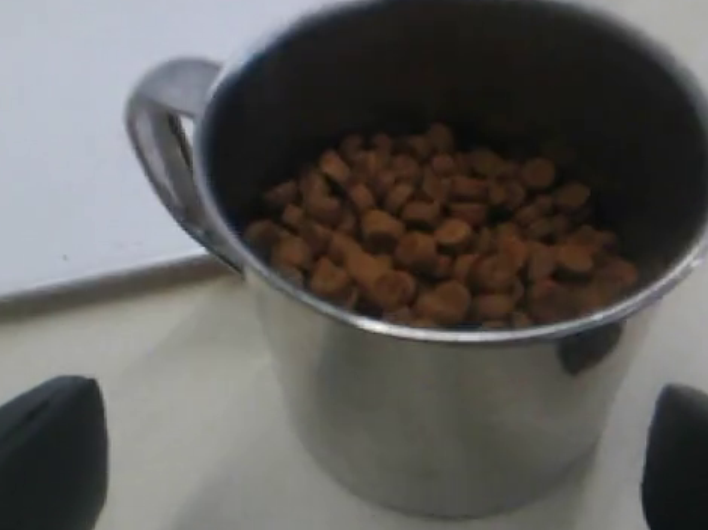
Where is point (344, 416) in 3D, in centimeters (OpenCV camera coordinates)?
(-0.2, 2.6, 12.8)

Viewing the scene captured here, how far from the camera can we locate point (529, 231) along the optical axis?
0.498ft

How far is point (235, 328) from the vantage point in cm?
18.7

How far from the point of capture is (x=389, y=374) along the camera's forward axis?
4.26 inches

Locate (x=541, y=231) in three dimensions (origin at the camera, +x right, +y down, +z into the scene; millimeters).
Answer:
(39, -7, 152)

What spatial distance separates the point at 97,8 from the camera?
278 mm

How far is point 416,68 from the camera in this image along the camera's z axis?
15.6 centimetres

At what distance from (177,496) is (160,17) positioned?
181 mm

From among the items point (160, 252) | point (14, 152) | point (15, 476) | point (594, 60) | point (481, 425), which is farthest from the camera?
point (14, 152)

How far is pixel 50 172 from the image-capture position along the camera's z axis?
22.5 centimetres

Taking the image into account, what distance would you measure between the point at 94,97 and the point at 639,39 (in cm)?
17.7

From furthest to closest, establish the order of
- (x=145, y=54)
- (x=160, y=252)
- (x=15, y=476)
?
(x=145, y=54) → (x=160, y=252) → (x=15, y=476)

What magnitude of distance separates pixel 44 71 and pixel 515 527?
0.209 m

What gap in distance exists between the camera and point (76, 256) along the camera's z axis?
204mm

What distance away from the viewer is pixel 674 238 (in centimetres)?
12.3

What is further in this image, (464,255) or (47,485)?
(464,255)

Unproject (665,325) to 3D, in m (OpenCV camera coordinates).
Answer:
(0.076, 0.015, 0.179)

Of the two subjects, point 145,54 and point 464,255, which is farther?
point 145,54

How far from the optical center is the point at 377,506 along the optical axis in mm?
156

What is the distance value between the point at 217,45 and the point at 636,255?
0.557 feet

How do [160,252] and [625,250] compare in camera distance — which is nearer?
[625,250]

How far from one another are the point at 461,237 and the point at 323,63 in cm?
4.5

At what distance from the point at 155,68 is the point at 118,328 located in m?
0.096
